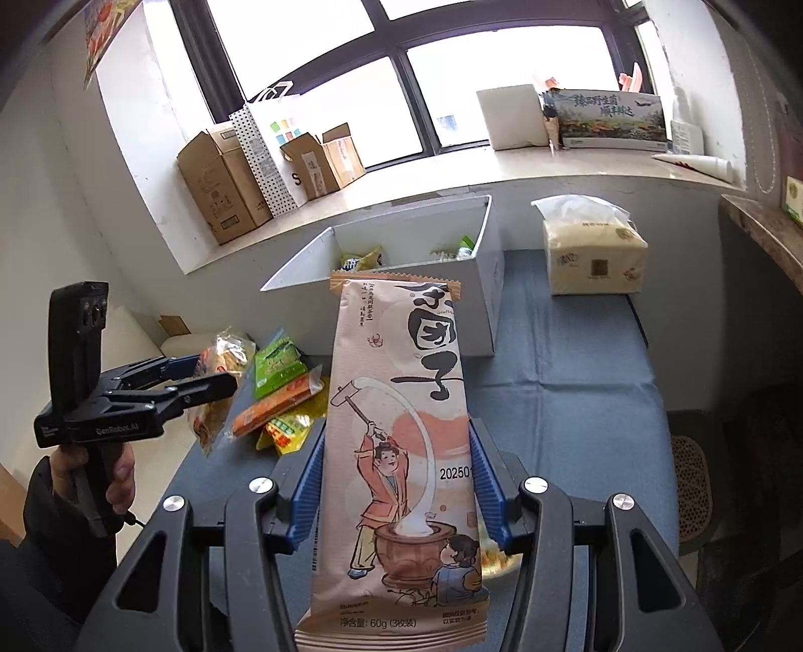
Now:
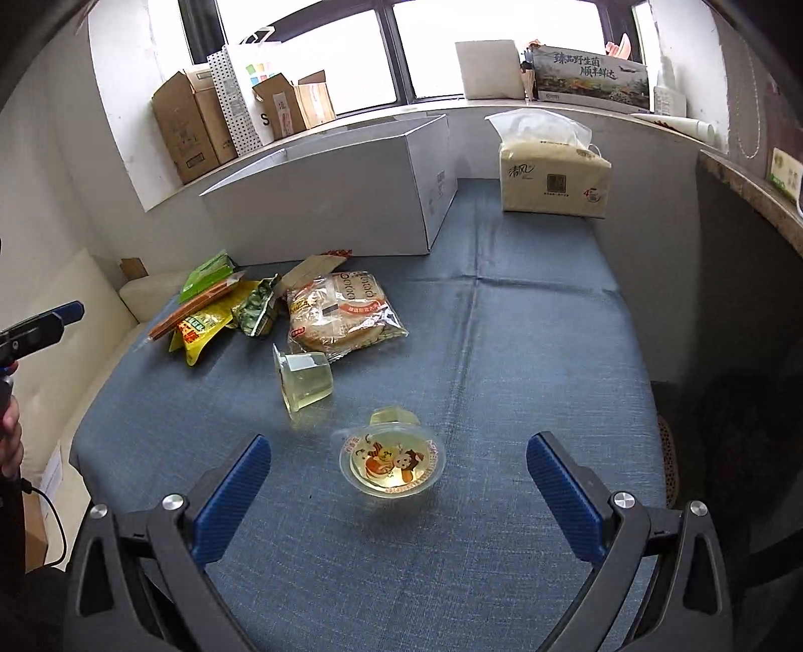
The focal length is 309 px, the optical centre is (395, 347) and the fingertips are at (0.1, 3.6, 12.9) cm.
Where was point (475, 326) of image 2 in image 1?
[543, 436]
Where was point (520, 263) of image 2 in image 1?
[573, 361]
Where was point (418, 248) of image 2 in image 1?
[484, 350]
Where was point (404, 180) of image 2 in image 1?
[473, 296]
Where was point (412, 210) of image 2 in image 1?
[481, 322]
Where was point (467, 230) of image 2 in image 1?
[523, 323]
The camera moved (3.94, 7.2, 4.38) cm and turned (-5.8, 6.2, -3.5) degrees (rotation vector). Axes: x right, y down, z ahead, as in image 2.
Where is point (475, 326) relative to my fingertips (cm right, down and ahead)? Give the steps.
Same point in image 1: (543, 436)
Lens distortion: too large to triangulate
Depth ≈ 21.1 cm
Right of the camera = (x − centre x) × depth / focal length = (475 − 395) × 21.1 / 309 = 5.5 cm
Down from the camera = (y − centre y) × depth / focal length = (326 − 347) × 21.1 / 309 = -1.4 cm
From the fingertips = (right, down, depth) − fingertips = (5.5, -1.4, 21.1) − (0.1, 3.6, 12.9) = (5.4, -5.0, 8.2) cm
Between the fingers? no
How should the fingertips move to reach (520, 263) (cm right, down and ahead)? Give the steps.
Same point in image 1: (573, 361)
Lens distortion: too large to triangulate
Depth ≈ 25.4 cm
Right of the camera ≈ 11.2 cm
Down from the camera ≈ -7.6 cm
From the fingertips = (right, down, depth) − fingertips = (11.2, -7.6, 25.4) − (0.1, 3.6, 12.9) = (11.1, -11.2, 12.5) cm
Between the fingers? no
